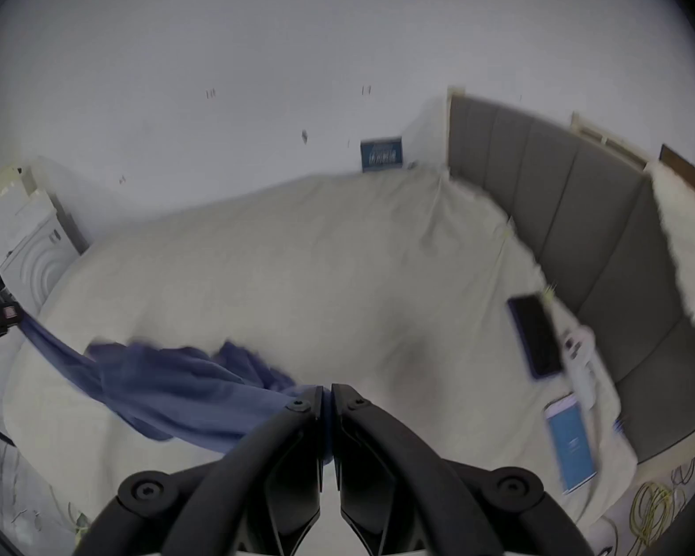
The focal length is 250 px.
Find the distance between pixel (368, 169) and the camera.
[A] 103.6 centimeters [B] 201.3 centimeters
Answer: [A]
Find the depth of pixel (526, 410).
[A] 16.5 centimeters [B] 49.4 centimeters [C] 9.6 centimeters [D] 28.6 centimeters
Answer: [D]
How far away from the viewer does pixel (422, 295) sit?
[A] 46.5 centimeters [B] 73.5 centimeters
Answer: [A]
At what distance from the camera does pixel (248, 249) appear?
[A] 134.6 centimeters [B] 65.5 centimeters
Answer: [B]
